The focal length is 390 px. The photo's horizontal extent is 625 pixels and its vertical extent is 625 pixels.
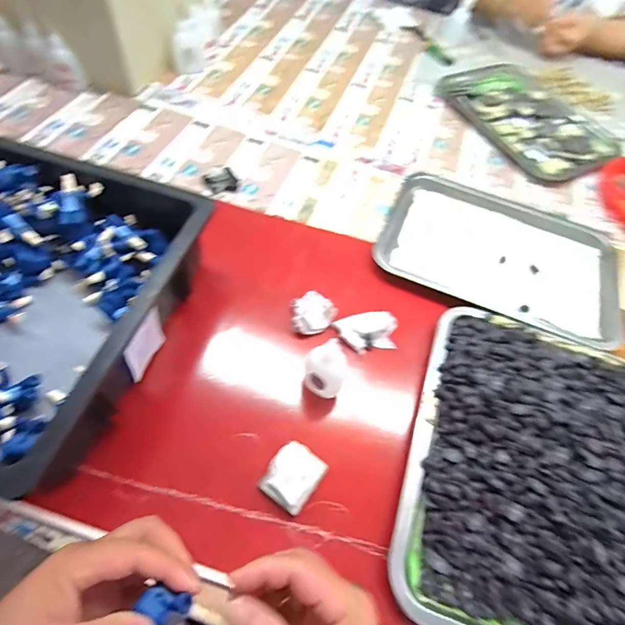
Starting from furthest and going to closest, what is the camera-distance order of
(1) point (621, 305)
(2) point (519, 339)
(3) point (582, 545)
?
(1) point (621, 305), (2) point (519, 339), (3) point (582, 545)

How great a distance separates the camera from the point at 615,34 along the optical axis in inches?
34.38

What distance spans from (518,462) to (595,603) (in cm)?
11.1

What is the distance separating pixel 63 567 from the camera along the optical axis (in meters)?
0.23

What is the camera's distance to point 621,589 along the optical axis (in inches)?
12.25

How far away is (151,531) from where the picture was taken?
0.874 ft

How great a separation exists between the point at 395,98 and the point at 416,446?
2.145 ft

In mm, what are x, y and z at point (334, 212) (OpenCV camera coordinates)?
(31, -144, 559)

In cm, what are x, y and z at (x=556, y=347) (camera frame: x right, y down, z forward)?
(27.3, 3.9, 43.7)

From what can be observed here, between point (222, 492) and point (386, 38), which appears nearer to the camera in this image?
point (222, 492)

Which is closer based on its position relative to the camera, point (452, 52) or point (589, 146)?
point (589, 146)

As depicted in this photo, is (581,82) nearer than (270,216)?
No

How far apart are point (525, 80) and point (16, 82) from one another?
3.170 feet

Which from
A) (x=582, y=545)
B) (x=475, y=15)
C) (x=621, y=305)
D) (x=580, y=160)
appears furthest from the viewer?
(x=475, y=15)

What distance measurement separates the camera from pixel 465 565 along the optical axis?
12.76 inches

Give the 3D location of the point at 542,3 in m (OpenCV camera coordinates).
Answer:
(0.503, -0.674, 0.851)

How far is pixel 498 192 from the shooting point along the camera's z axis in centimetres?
61.9

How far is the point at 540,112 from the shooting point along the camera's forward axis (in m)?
0.71

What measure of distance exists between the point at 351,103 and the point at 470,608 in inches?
29.34

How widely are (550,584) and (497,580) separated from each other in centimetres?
4.1

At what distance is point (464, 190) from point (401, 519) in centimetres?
48.7

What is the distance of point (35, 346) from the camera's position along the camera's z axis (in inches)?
17.19

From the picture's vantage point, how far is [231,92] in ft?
2.30
